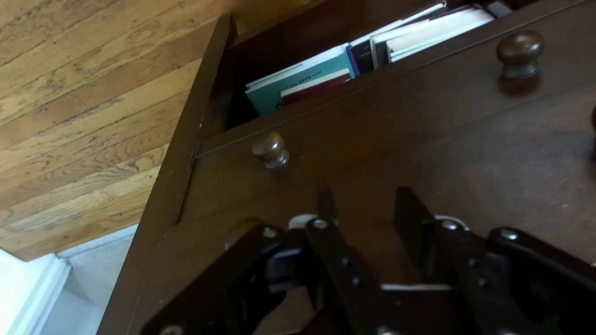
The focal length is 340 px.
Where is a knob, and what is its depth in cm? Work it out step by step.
Position in the image: (270, 149)
Edge pixels: (263, 139), (281, 166)
Span in pixels = √((281 - 263)² + (166 - 139)²) = 32 px
Physical span ≈ 2.5 cm
Distance from the camera = focal length × physical span / span in pixels = 340 × 2.5 / 32 = 26.6 cm
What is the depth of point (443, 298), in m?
0.092
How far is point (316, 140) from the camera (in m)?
0.267
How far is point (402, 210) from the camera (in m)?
0.154
